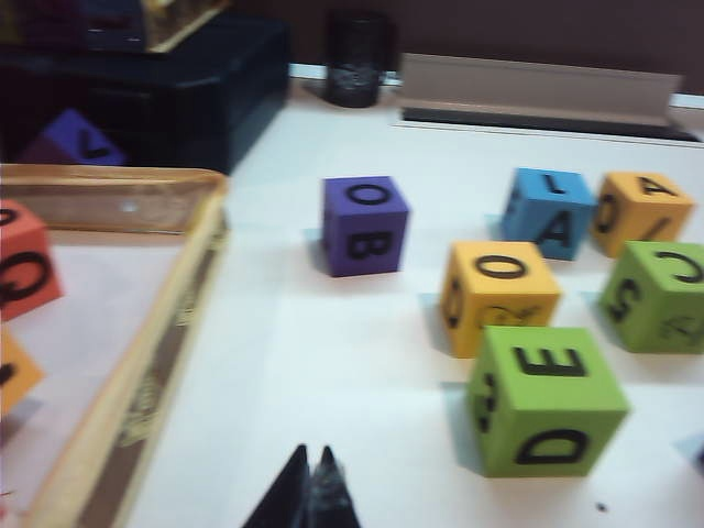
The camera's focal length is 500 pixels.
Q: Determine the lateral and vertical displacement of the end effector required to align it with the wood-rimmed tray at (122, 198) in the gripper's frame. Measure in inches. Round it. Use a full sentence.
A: To line the gripper up with the wood-rimmed tray at (122, 198) in its own frame, it should move 6 inches left and 2 inches down.
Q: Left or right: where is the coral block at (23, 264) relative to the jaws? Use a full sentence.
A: With respect to the fingers, the coral block at (23, 264) is located on the left.
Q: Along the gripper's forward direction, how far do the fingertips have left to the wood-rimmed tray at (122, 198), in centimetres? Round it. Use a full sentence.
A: Projected onto the approach axis, the distance from the fingertips to the wood-rimmed tray at (122, 198) comes to 26 centimetres.
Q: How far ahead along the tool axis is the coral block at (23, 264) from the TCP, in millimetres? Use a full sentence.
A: Only counting the approach direction, the coral block at (23, 264) is forward of the fingertip plane by 182 millimetres.
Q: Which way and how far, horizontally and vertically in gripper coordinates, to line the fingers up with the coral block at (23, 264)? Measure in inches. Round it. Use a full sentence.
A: To line the gripper up with the coral block at (23, 264) in its own frame, it should move 7 inches left and 2 inches down.
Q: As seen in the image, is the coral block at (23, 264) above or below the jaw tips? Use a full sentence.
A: In the image, the coral block at (23, 264) is above the jaw tips.
